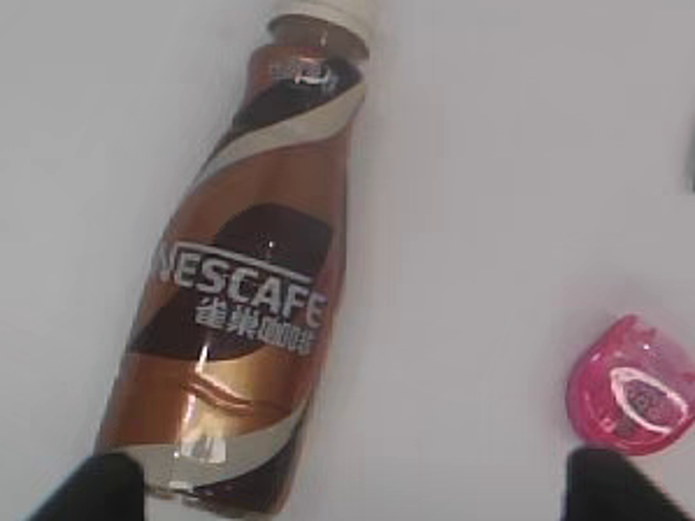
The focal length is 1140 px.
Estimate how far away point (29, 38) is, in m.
0.384
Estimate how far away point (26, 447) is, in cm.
35.9
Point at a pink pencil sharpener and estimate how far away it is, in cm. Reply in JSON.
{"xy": [645, 391], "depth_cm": 34.5}
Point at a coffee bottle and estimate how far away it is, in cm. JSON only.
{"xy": [254, 259], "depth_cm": 31.3}
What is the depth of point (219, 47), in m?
0.383
